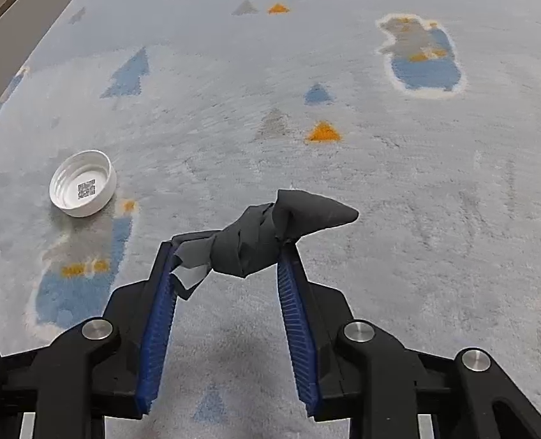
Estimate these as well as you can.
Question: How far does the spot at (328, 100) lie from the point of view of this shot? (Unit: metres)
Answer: about 0.217 m

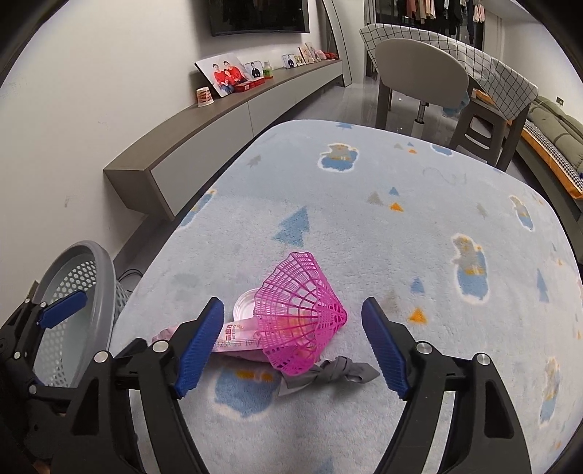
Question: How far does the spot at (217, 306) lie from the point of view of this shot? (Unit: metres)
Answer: about 0.107 m

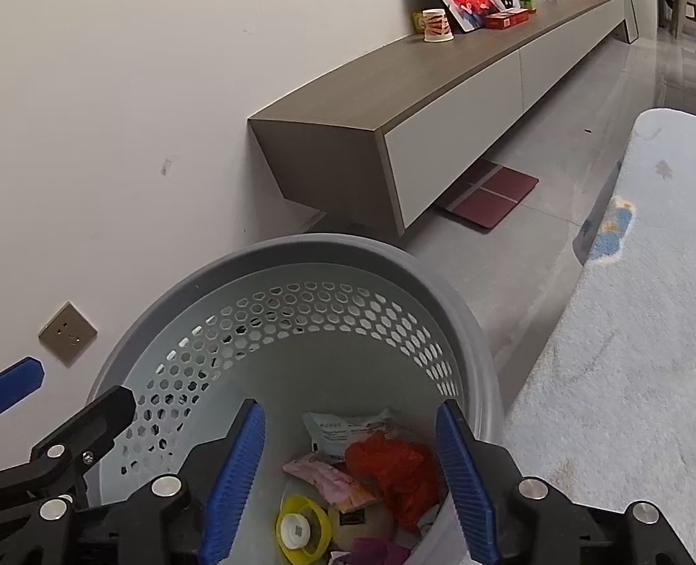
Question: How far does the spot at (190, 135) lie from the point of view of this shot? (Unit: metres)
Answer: about 0.644 m

